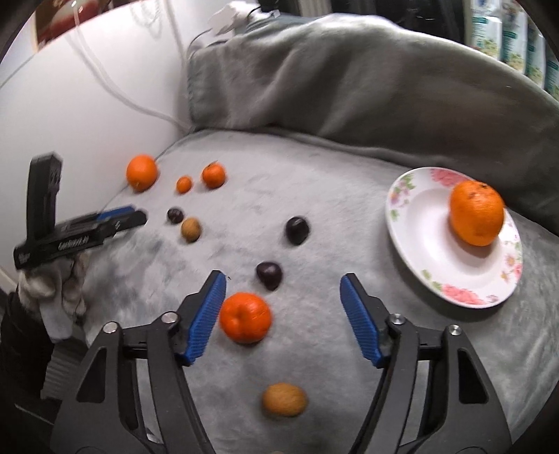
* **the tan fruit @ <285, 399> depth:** 10.2 centimetres
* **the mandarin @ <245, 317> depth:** 13.9 centimetres
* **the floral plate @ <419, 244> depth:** 17.8 centimetres
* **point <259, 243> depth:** 22.0 centimetres
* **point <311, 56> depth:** 22.9 centimetres
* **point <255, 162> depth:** 32.3 centimetres
